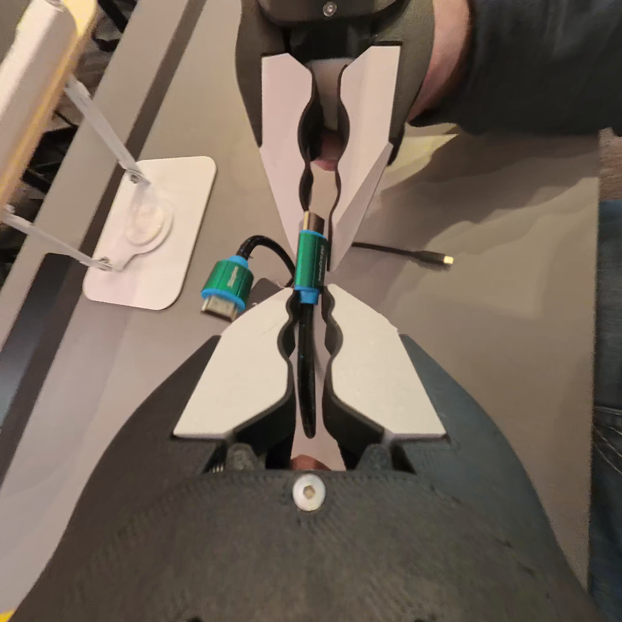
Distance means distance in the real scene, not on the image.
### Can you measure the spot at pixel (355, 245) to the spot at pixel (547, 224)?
around 17.0 cm

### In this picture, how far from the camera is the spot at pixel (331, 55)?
around 13.3 cm

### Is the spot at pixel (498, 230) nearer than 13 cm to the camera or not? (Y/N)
N

